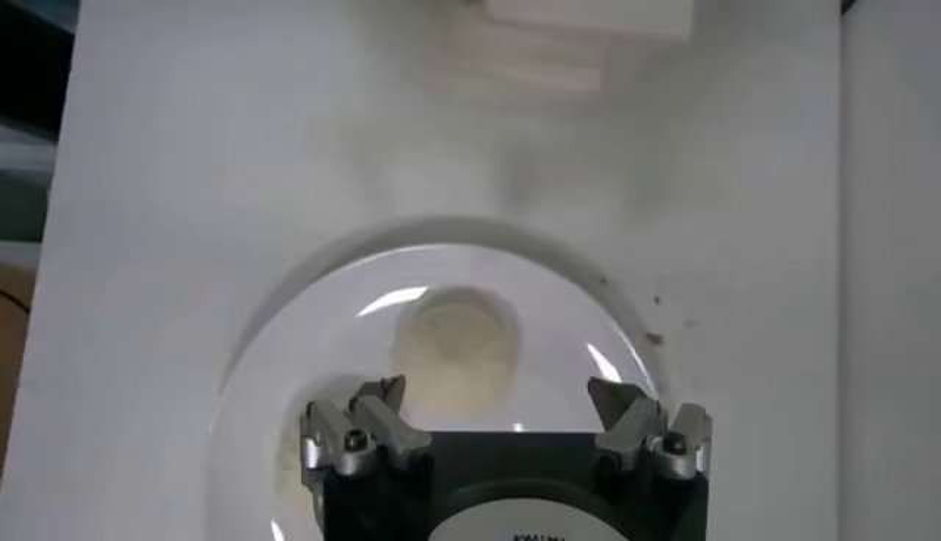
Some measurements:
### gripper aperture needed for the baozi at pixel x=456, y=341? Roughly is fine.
9 cm

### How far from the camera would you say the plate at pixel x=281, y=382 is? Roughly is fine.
33 cm

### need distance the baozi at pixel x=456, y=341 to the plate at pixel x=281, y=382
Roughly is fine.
12 cm

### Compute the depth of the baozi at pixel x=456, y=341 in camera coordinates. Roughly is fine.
35 cm

